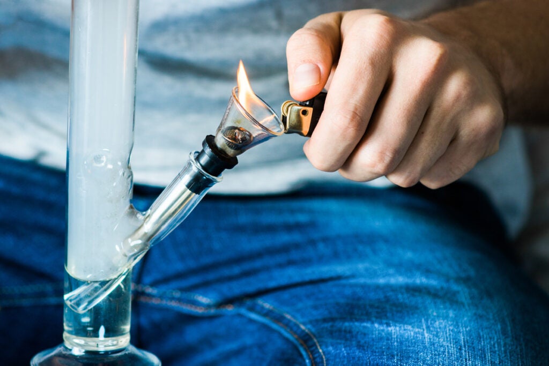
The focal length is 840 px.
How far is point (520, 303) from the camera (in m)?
0.455
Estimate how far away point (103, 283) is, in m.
0.378
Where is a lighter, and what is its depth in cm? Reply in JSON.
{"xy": [302, 114], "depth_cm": 36.8}
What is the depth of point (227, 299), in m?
0.497
